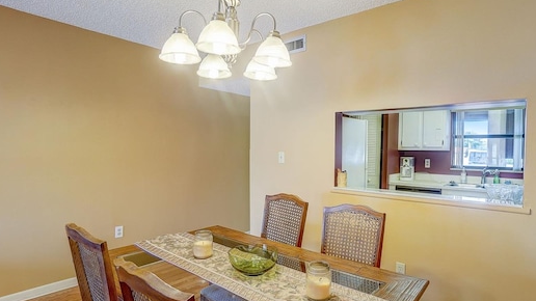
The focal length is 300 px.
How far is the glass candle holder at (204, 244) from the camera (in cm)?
162.8
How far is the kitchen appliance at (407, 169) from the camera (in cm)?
406.2
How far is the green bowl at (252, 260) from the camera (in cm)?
143.2
